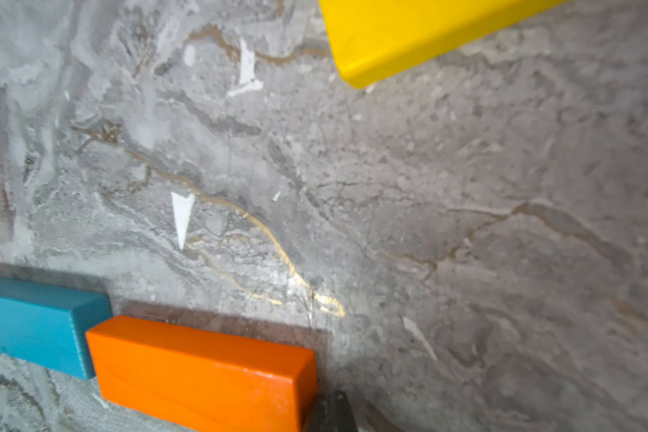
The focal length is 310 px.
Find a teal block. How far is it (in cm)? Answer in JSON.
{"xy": [27, 320], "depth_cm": 12.9}
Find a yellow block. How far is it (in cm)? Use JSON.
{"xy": [400, 10], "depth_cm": 5.7}
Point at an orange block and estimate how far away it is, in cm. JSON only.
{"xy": [227, 385], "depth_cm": 9.7}
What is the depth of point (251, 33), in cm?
8.3
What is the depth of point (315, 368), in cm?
9.9
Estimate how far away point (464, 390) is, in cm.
8.4
